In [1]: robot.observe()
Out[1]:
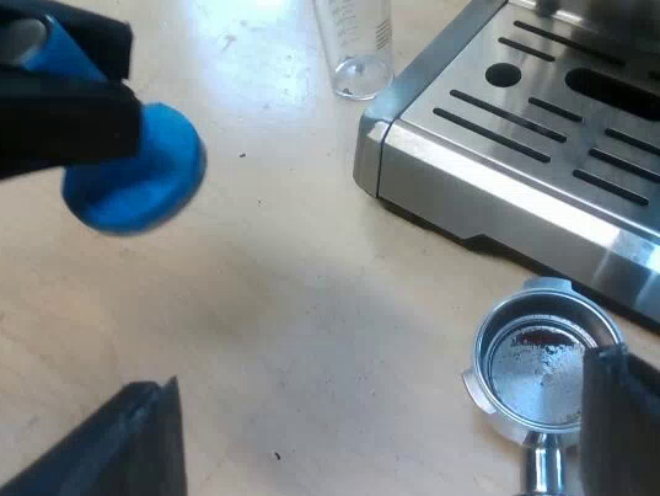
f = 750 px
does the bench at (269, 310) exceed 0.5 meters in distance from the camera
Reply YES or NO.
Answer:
NO
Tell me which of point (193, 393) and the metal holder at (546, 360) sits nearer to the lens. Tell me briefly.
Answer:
The metal holder at (546, 360).
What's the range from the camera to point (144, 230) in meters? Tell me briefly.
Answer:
Around 0.258 meters.
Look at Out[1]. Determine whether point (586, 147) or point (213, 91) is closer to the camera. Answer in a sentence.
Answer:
I'd say point (586, 147).
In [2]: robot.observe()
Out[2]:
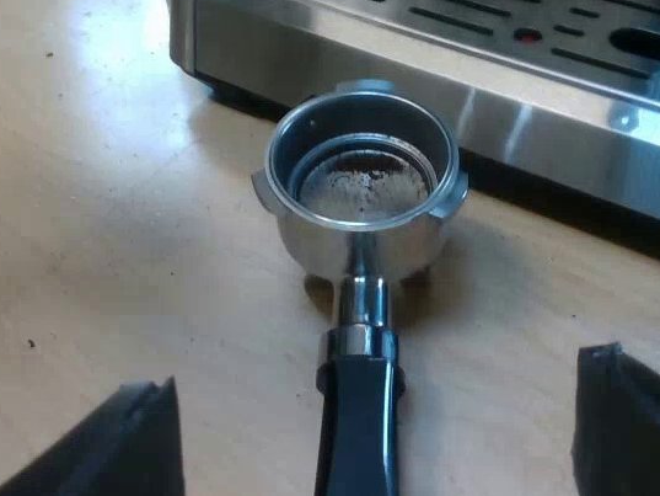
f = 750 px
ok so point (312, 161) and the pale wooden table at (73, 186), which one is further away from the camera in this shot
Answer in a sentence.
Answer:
It would be the pale wooden table at (73, 186).
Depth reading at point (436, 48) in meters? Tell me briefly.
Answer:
Maybe 0.285 meters.
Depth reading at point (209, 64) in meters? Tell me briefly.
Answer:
Approximately 0.343 meters.
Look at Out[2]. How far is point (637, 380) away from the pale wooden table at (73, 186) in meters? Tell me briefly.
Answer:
Estimated: 0.280 meters.
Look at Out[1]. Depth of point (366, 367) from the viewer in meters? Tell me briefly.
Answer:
0.367 meters.
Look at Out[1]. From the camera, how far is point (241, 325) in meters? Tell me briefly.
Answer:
About 0.391 meters from the camera.
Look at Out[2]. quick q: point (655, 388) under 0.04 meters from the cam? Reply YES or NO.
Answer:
NO
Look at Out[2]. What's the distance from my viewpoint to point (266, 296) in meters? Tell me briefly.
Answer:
Looks like 0.277 meters.
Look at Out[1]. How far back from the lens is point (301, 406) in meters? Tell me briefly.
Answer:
Maybe 0.360 meters.
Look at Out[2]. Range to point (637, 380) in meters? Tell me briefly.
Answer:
0.093 meters.
